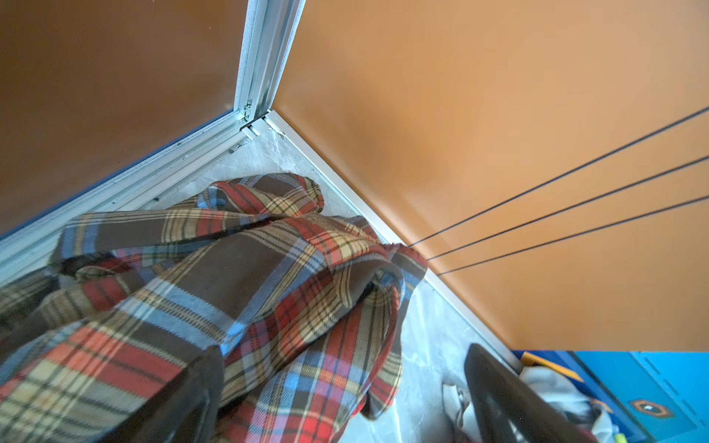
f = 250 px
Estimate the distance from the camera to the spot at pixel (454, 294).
around 44.3 centimetres
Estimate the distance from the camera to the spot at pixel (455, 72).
around 24.9 centimetres
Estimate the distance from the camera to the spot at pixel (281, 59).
around 33.2 centimetres
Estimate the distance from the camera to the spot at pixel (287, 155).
around 36.0 centimetres
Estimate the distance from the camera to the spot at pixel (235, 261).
around 15.4 centimetres
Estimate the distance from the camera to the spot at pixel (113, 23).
around 18.0 centimetres
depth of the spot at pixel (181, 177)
around 28.9 centimetres
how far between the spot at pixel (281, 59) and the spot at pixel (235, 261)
around 28.7 centimetres
